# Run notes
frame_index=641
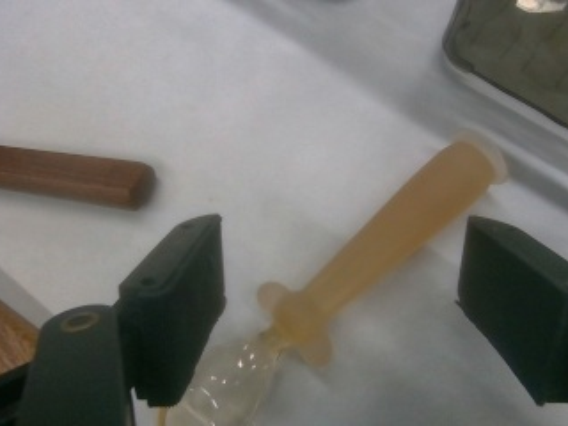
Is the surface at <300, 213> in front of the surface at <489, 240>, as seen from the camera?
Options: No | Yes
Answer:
No
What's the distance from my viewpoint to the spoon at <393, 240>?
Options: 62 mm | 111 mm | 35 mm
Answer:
111 mm
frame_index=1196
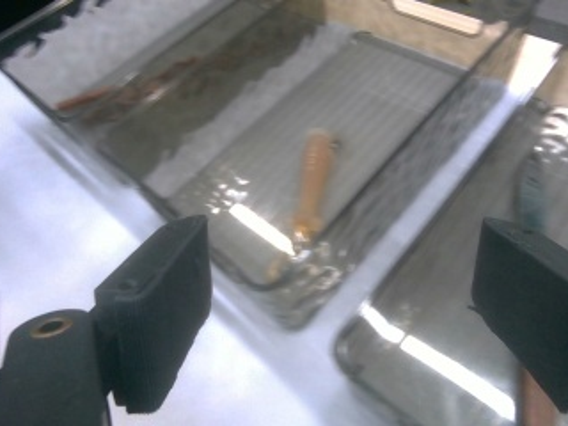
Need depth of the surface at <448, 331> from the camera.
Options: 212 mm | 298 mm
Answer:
212 mm
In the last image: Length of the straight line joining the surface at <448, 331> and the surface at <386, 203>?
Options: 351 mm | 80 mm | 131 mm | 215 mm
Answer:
80 mm
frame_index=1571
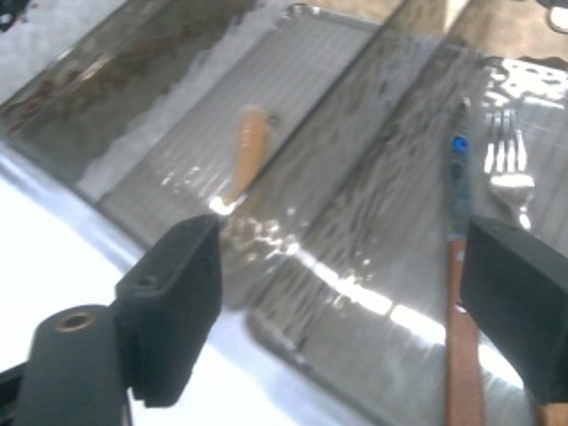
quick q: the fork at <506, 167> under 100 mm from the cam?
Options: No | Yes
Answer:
No
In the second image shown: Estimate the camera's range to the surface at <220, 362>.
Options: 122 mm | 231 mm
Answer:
231 mm
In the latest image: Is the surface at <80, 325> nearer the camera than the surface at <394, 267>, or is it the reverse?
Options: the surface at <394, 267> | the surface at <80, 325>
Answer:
the surface at <80, 325>
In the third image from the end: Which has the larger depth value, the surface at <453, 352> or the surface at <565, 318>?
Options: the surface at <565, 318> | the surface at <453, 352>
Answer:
the surface at <453, 352>
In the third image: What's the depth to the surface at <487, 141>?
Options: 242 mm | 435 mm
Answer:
242 mm
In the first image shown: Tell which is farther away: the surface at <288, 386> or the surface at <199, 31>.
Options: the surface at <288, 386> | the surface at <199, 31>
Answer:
the surface at <199, 31>
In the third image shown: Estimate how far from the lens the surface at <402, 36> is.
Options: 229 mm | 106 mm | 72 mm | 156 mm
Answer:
229 mm
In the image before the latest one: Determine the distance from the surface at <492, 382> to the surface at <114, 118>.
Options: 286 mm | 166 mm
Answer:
286 mm
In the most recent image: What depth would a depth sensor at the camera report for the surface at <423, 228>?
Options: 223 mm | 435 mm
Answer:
223 mm
